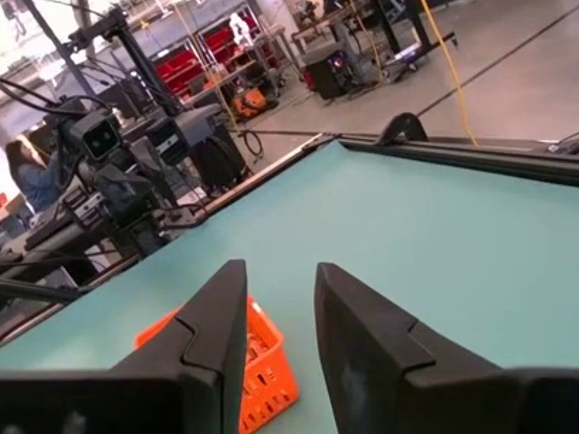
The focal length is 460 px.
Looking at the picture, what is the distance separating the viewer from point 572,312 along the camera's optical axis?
0.300m

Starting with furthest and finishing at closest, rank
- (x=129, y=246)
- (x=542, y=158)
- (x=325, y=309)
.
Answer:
(x=129, y=246)
(x=542, y=158)
(x=325, y=309)

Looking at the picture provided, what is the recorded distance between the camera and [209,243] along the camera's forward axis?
71.4 centimetres

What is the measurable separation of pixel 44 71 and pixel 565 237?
4499 mm

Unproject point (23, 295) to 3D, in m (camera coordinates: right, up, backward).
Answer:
(-0.446, -0.132, -0.723)

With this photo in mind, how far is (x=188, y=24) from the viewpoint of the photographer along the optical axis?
14.703 feet

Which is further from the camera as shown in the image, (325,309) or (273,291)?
(273,291)

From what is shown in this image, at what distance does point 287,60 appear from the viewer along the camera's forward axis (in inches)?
195.25

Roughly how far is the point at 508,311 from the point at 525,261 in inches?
2.08

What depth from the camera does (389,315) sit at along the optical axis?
3.08 inches

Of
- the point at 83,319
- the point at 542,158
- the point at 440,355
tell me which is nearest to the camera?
the point at 440,355

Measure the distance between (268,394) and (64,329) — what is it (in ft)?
1.578

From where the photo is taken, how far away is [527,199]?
428 mm

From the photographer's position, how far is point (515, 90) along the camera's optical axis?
3.071 m

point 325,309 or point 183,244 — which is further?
point 183,244

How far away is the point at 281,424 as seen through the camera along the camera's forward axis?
32.3 centimetres

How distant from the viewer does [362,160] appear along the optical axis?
71.1cm

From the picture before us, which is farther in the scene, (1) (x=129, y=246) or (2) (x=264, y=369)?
(1) (x=129, y=246)

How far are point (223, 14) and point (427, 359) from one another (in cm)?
514.1

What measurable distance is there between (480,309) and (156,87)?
48.96 inches

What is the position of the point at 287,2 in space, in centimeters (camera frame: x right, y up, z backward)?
(-3.1, 226.7, -476.8)

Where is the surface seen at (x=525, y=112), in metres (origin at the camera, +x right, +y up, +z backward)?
(1.326, 0.594, -2.723)

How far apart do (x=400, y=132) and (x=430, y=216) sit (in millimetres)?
260
